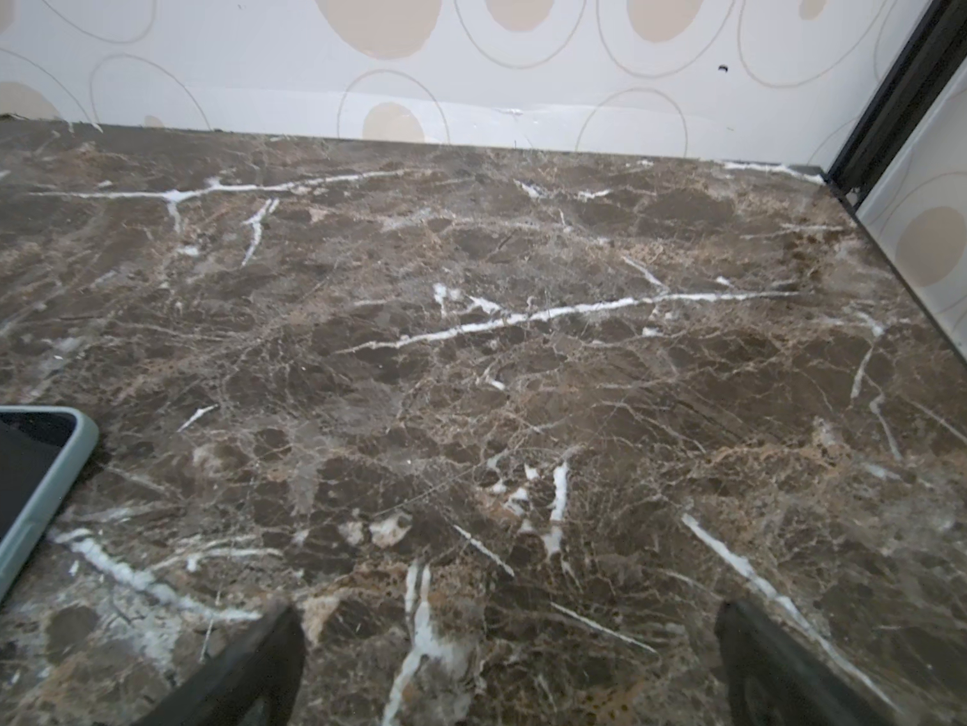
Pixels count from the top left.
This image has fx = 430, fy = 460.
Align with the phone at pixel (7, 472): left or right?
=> The phone at pixel (7, 472)? left.
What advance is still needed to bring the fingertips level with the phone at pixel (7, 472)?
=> 7.3 cm ahead.
